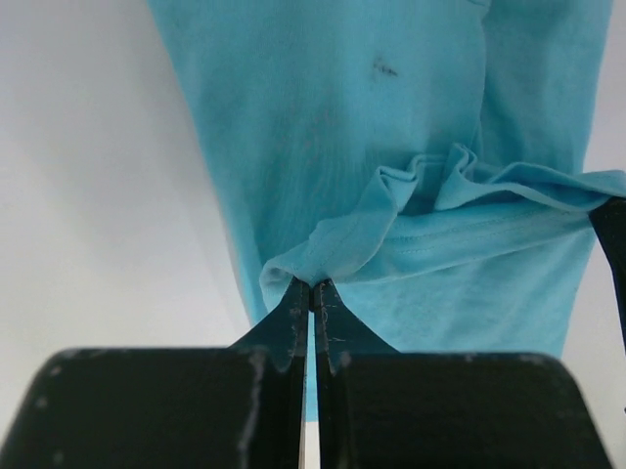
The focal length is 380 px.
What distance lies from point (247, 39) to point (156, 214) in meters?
0.09

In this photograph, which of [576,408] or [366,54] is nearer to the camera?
[576,408]

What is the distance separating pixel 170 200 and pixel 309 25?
96 mm

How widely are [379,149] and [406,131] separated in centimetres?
1.4

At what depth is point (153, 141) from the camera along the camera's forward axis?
160mm

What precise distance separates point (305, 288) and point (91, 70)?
120 millimetres

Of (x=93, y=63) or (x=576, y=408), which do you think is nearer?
(x=576, y=408)

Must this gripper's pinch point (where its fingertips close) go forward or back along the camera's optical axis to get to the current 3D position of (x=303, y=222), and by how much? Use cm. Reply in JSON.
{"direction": "forward", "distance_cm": 2.1}

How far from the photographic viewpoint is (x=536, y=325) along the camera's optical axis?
21.9 centimetres

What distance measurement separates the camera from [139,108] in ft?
0.50

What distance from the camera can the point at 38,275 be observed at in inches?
7.05

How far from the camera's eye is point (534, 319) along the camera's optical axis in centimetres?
21.5

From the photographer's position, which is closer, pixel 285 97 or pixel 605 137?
pixel 285 97

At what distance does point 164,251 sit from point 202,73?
0.09 m

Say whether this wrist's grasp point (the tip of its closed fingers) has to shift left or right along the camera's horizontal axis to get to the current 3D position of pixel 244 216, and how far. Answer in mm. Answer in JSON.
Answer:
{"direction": "left", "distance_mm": 30}

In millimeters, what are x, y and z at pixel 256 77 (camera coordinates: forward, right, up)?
(145, -23, 61)

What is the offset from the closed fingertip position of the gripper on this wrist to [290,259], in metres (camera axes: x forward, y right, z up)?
(0.003, -0.008, 0.007)

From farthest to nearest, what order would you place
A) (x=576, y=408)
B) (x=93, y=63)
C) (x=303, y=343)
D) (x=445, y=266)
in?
(x=445, y=266) > (x=93, y=63) > (x=303, y=343) > (x=576, y=408)

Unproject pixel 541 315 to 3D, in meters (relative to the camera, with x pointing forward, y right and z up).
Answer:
(0.215, 0.132, -0.047)

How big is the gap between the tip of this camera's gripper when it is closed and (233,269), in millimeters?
60

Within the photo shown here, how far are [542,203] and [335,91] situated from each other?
110 millimetres

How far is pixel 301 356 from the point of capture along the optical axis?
0.234 feet

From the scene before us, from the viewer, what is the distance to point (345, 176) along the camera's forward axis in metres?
0.17

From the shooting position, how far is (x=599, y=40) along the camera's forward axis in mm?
165

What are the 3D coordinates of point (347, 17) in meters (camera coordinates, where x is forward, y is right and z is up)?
(0.140, 0.012, 0.082)

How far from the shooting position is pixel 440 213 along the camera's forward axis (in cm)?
17.4

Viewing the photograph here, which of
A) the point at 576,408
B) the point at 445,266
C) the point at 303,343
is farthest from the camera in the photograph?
the point at 445,266
